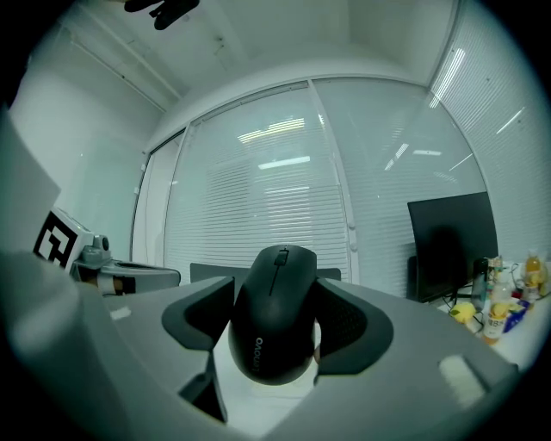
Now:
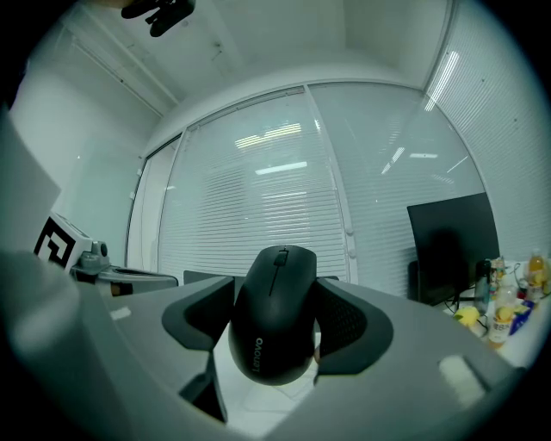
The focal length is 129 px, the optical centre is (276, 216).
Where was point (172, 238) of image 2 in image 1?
[177, 232]
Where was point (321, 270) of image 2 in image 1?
[323, 262]
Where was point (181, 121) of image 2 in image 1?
[184, 116]
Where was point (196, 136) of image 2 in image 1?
[200, 131]
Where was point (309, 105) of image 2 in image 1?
[313, 100]
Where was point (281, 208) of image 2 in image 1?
[284, 203]
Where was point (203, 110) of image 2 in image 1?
[206, 105]
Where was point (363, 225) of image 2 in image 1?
[365, 220]
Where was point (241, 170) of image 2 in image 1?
[245, 164]
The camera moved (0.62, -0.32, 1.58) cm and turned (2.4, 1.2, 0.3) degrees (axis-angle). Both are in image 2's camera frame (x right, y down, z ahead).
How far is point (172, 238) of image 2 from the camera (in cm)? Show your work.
Same point in image 1: (177, 232)
Lens distortion: too large to triangulate
Depth ≈ 75.8 cm
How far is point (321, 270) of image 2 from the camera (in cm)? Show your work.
Same point in image 1: (323, 262)
Lens distortion: small
With the camera's turn undone = (323, 262) rotated by (-2.4, -1.2, -0.3) degrees = (321, 268)
Parallax in y = 268 - 270 = -2 px, too small to triangulate
Depth ≈ 49.2 cm
